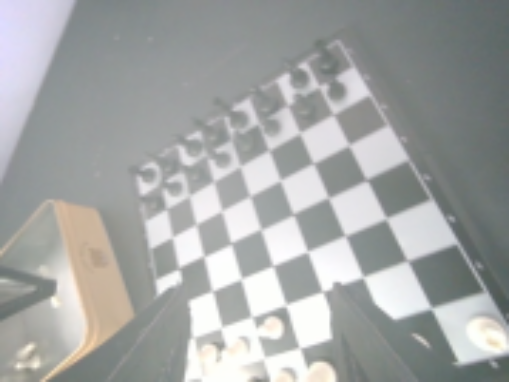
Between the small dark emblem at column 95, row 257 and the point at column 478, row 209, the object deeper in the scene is the small dark emblem at column 95, row 257.
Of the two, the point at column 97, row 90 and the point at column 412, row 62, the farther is the point at column 97, row 90.
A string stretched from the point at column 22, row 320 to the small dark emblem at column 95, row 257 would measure eighteen centimetres.
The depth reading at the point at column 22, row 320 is forty-two centimetres.
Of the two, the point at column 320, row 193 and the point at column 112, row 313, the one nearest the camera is the point at column 320, row 193.
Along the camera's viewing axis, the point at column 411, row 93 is twenty-five centimetres out.
